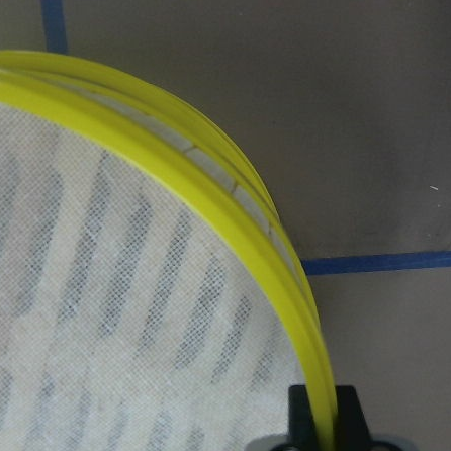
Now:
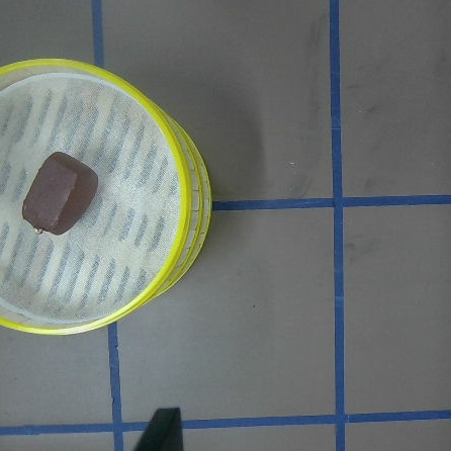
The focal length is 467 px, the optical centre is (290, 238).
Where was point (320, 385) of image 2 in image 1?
out of view
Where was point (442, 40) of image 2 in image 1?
out of view
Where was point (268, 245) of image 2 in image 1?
[384, 330]
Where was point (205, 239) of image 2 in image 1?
hidden
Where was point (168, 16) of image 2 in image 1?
out of view
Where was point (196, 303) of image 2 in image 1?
hidden
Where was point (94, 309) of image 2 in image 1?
out of view
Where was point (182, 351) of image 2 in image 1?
out of view
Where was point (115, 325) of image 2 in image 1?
out of view
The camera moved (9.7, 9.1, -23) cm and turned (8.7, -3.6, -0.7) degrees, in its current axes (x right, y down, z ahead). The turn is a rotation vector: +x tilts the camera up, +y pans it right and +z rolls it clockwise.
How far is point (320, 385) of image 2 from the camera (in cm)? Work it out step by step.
Same point in image 1: out of view, so can't triangulate
Depth by eye ~ 51.2 cm
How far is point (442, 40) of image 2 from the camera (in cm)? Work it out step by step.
Same point in image 1: out of view, so can't triangulate
Depth by eye ~ 48.3 cm
